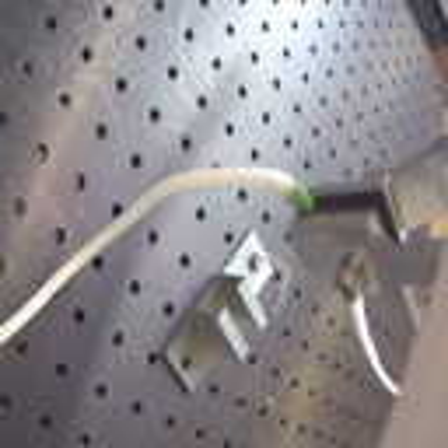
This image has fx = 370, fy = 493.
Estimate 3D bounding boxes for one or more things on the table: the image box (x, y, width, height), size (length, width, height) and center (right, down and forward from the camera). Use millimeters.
silver metal bracket: [164, 231, 109, 161]; [90, 31, 29]; [5, 42, 232] mm

